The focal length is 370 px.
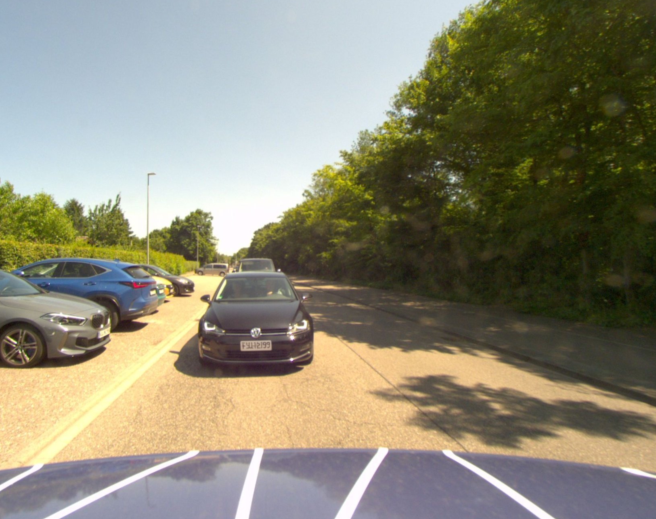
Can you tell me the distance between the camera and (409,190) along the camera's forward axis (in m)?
21.5

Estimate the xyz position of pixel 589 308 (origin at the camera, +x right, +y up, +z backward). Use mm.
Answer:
(7001, -1377, -11753)

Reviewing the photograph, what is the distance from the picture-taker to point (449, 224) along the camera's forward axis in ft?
76.5

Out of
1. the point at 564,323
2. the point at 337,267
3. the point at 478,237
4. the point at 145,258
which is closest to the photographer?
the point at 564,323

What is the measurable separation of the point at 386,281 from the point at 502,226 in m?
12.5

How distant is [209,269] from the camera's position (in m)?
48.3

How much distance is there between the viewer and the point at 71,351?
4718 millimetres

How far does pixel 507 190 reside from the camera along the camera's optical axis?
61.4 ft

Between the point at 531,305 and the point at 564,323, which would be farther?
the point at 531,305

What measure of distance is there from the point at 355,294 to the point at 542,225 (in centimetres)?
1119

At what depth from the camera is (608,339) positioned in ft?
32.7

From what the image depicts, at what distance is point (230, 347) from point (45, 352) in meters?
2.59

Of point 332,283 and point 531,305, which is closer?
point 531,305

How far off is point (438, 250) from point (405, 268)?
389cm

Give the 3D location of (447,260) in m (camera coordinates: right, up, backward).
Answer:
(6.05, -0.10, -21.22)

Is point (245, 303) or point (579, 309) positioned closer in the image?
point (245, 303)

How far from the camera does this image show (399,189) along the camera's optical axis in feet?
64.6

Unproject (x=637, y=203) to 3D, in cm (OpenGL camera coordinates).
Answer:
(700, 129, -1015)

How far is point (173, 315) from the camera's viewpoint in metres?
11.5

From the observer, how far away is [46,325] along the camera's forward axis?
15.0 ft

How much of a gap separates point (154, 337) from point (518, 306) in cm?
1332

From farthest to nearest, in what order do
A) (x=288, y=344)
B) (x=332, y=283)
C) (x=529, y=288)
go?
(x=332, y=283)
(x=529, y=288)
(x=288, y=344)

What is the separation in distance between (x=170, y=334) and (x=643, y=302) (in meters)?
13.0
